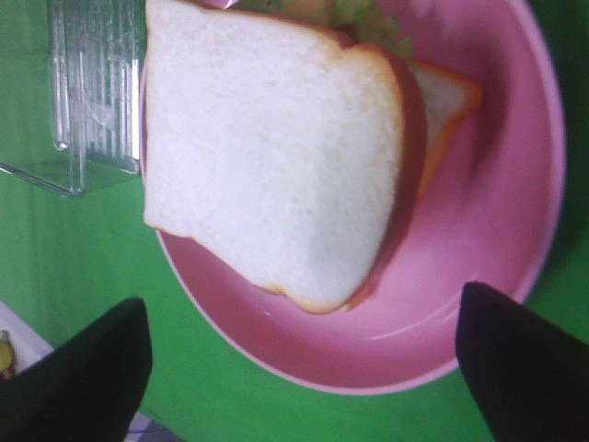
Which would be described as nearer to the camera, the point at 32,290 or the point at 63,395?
the point at 63,395

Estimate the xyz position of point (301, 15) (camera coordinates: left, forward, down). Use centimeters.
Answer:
(-0.3, 18.3, -7.5)

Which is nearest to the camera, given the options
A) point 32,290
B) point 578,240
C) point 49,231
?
point 578,240

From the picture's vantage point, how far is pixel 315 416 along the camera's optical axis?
0.849 feet

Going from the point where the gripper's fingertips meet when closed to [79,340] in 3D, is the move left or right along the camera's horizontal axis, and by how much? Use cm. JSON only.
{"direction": "left", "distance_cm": 4.9}

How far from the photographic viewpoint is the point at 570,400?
75 mm

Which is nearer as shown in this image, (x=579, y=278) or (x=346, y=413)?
(x=579, y=278)

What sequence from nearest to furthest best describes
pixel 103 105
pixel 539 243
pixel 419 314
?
1. pixel 539 243
2. pixel 419 314
3. pixel 103 105

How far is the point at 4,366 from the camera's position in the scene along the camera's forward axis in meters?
1.12

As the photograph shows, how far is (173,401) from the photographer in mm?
343

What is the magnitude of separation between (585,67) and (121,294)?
332 mm

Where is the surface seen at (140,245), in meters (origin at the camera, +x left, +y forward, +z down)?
(0.112, 0.334, 0.029)

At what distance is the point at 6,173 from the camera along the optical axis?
45.6 centimetres

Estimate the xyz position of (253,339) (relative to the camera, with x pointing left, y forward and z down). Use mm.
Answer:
(21, 238, 69)

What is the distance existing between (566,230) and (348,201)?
81 mm

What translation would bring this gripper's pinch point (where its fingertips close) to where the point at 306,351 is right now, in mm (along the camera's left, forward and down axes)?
(-1, 110, 32)

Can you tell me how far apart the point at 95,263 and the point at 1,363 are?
0.97 meters

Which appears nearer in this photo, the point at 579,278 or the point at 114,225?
the point at 579,278

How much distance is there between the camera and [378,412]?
232mm

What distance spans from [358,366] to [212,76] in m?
0.14

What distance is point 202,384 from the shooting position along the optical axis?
1.040 ft

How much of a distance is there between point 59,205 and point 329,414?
0.953 feet

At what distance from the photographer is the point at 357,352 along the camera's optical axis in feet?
0.69

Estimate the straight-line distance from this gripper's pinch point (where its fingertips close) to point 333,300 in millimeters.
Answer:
51

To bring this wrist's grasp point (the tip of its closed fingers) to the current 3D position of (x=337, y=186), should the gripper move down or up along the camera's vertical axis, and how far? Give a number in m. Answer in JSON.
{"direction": "up", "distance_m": 0.045}

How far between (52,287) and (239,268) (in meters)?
0.32

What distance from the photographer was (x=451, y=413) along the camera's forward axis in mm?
208
